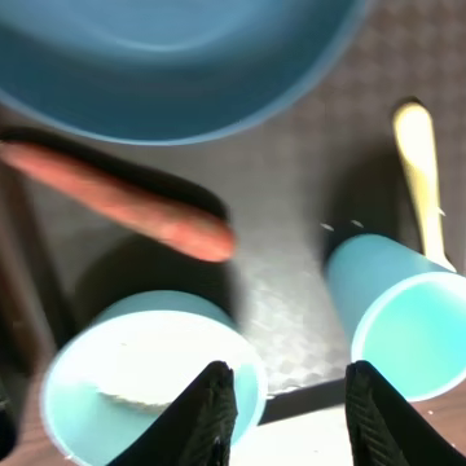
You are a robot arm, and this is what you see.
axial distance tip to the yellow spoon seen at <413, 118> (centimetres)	18.8
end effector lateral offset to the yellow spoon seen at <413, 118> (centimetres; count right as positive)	+7.8
